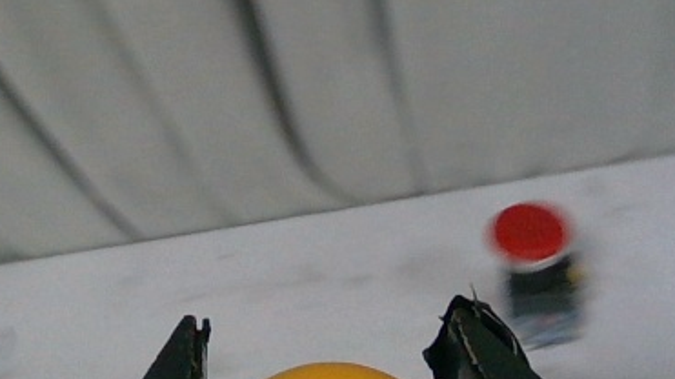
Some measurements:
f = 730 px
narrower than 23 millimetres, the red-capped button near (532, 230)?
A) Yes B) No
B
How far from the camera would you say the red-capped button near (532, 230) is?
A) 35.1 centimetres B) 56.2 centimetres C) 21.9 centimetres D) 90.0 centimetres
A
